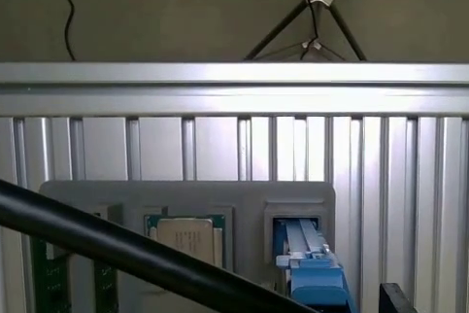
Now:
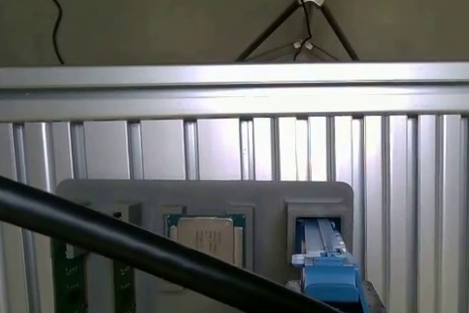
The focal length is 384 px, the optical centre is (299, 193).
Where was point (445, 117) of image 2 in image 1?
[445, 119]
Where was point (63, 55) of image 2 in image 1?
[74, 51]
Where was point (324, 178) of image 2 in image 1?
[322, 178]
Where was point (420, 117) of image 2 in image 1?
[421, 119]
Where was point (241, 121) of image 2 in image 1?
[239, 119]
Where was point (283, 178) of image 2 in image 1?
[280, 178]
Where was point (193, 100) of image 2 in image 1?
[191, 98]
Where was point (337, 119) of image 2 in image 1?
[336, 119]
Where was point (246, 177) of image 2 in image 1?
[243, 177]
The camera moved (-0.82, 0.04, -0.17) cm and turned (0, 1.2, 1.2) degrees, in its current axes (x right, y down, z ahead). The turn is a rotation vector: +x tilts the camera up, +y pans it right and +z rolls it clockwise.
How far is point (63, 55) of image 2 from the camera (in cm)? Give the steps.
In image 1: (74, 51)
Lens distortion: small
Without the rotation = (74, 51) rotated by (0, -1.2, -1.2) degrees = (60, 54)
Disparity in x = 60 - 63 = -3 px, too small to triangulate
Depth by eye ≈ 104.9 cm
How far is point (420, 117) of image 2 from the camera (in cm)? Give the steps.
In image 1: (421, 119)
Lens distortion: small
Without the rotation = (421, 119) rotated by (0, -1.2, -1.2) degrees = (411, 117)
Disparity in x = 411 - 420 = -9 px, too small to triangulate
Depth by eye ≈ 27.8 cm
